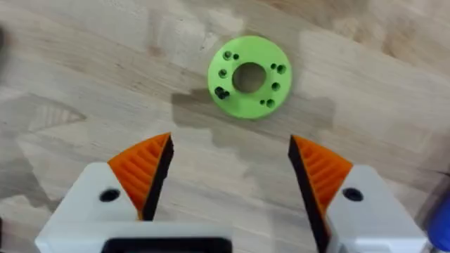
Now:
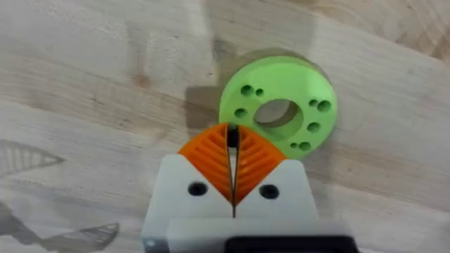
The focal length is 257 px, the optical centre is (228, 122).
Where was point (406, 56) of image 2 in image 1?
[337, 39]
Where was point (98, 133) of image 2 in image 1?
[116, 93]
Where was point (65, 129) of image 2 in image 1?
[92, 89]
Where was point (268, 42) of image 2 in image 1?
[243, 26]
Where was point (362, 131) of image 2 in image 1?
[315, 98]
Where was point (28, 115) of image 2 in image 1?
[67, 76]
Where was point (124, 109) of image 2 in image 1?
[139, 73]
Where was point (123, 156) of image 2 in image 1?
[133, 115]
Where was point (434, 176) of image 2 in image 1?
[376, 141]
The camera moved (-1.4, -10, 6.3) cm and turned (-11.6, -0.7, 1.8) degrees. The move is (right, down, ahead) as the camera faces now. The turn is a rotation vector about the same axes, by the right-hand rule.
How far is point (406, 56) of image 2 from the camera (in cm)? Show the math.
Same point in image 1: (337, 39)
Lens distortion: small
Without the rotation = (337, 39) rotated by (11.6, 0.7, -1.8) degrees = (348, -28)
Disparity in y = -28 - 56 = -84 px
Pixels from centre = -28 - 122 = -150 px
Depth = (focal length * move down - pixels from centre * move ahead) / disparity = (257 * (-10) - (-150) * 6.3) / (-84) = (-2570 - (-945)) / (-84) = -1625 / (-84) = 19.3 cm
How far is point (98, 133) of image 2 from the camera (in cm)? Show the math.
Same point in image 1: (116, 93)
Lens distortion: small
Without the rotation = (116, 93) rotated by (11.6, 0.7, -1.8) degrees = (113, 42)
Disparity in y = 42 - 133 = -91 px
Pixels from centre = 42 - 122 = -80 px
Depth = (focal length * move down - pixels from centre * move ahead) / disparity = (257 * (-10) - (-80) * 6.3) / (-91) = (-2570 - (-504)) / (-91) = -2066 / (-91) = 22.7 cm
